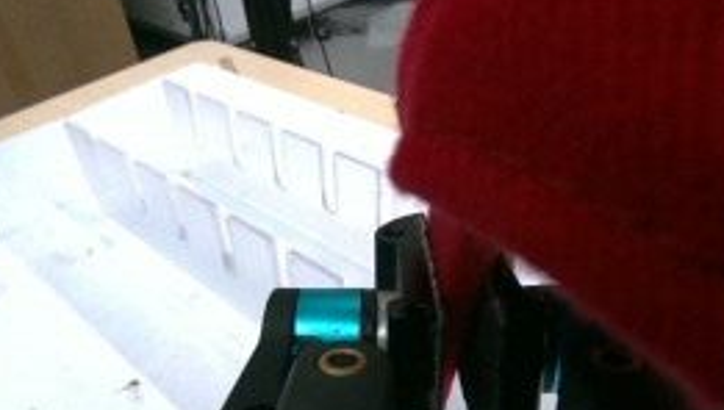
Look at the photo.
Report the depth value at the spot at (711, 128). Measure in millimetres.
51 mm
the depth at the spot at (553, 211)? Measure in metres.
0.062 m
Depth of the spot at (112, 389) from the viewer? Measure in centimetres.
27.0 cm
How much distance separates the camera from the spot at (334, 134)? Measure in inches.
17.7 in
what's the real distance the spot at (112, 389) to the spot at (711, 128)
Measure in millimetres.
277 mm
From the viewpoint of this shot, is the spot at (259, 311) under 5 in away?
no
